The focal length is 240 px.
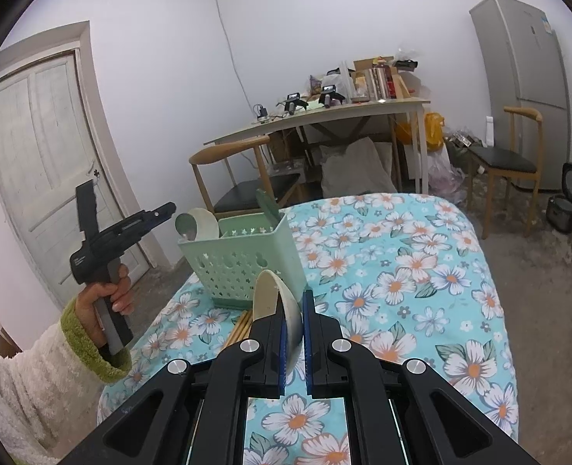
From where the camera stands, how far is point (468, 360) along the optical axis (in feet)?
0.579

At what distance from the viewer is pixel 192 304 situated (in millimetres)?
413

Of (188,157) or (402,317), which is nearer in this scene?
(402,317)

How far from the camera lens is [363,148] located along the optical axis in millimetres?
1476

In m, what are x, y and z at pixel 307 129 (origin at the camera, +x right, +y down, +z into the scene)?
(0.189, -0.959, 2.077)

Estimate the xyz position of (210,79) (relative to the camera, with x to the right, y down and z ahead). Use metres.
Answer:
(-0.755, -1.490, 1.892)

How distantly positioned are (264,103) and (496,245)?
2.438m

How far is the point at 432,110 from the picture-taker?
1648 millimetres

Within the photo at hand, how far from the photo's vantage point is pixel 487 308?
22.1cm

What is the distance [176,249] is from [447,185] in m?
1.990

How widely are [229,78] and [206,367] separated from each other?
8.957 feet

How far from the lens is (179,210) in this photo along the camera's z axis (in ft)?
5.614

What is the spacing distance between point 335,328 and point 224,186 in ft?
7.216

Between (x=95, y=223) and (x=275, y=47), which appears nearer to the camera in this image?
(x=95, y=223)

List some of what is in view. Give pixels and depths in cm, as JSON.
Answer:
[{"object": "flowery tablecloth", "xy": [409, 266], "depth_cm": 33.1}, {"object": "green spoon", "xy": [267, 205], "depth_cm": 31.5}, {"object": "cream spoon", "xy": [198, 223], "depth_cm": 38.9}, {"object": "green utensil basket", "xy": [250, 262], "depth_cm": 32.4}]

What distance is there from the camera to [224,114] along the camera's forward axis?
212.3cm

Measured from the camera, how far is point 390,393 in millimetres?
60

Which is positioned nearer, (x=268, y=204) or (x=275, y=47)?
(x=268, y=204)
